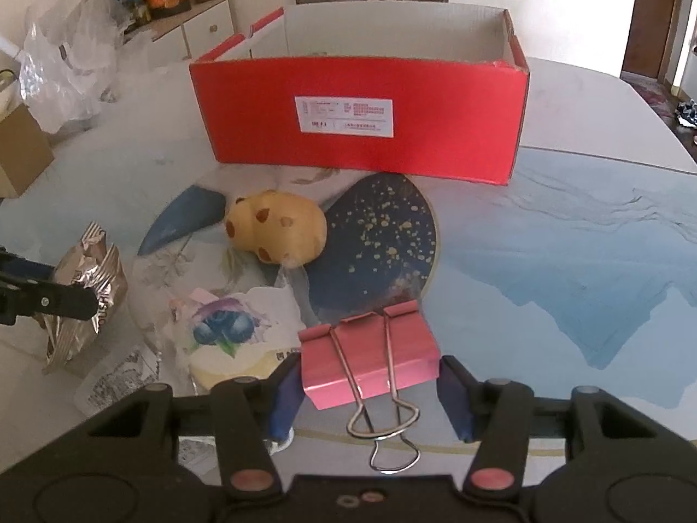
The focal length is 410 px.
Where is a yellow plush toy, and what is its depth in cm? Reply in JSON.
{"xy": [277, 226], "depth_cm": 25.1}
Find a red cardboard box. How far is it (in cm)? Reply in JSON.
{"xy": [369, 85], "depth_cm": 28.9}
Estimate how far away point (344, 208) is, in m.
0.327
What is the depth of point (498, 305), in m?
0.256
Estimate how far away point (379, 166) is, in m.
0.352
